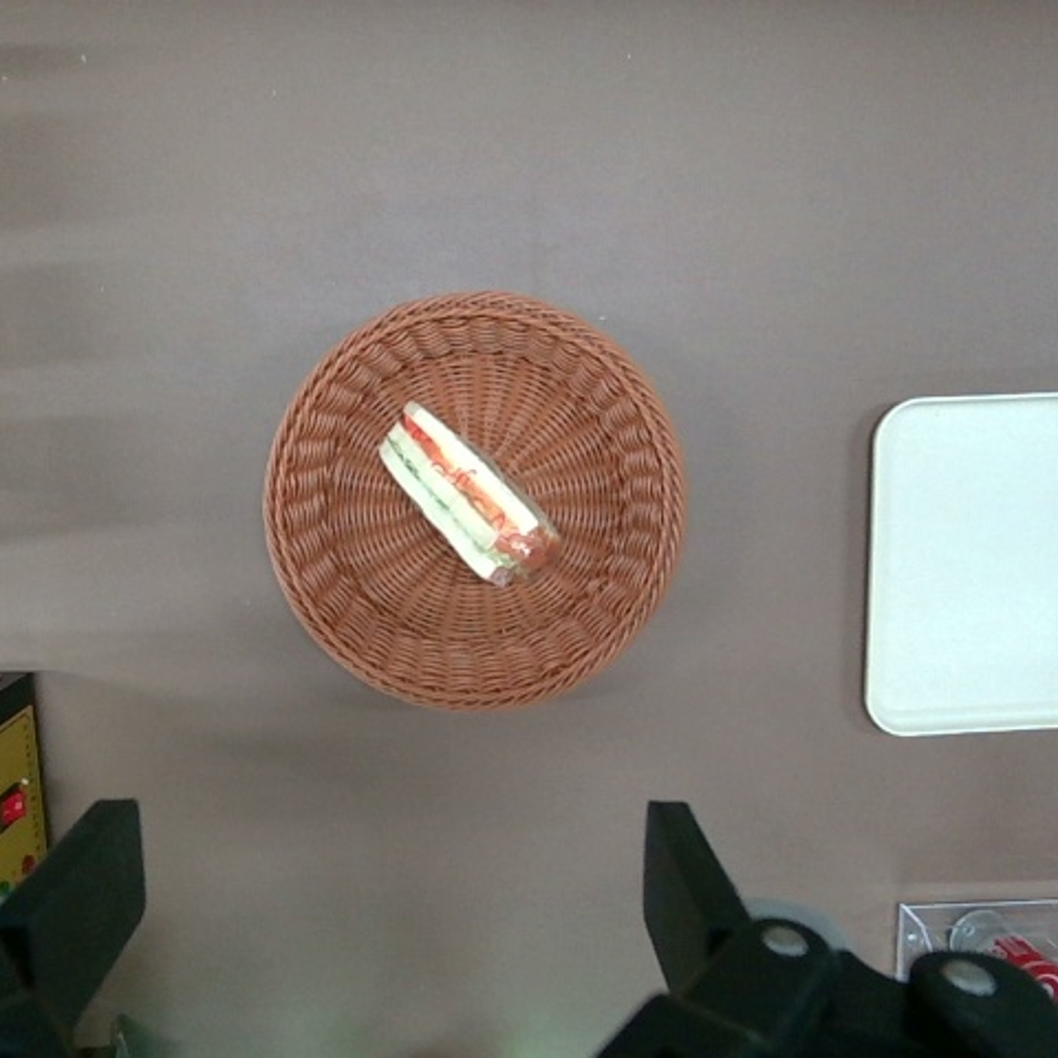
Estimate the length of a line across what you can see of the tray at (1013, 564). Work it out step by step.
Actual span ≈ 25.4 cm
Endpoints: (1013, 395), (1013, 728)
Span in the image = 728 − 395 = 333 px
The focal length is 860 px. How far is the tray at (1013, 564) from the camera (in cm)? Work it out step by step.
Distance = focal length × actual span ÷ span in the image = 860 × 25.4 ÷ 333 = 65.6 cm
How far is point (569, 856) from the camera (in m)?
0.666
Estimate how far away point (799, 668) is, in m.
0.649
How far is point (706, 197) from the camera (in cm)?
59.3
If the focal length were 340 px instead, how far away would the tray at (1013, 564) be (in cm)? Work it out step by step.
Distance = focal length × actual span ÷ span in the image = 340 × 25.4 ÷ 333 = 25.9 cm
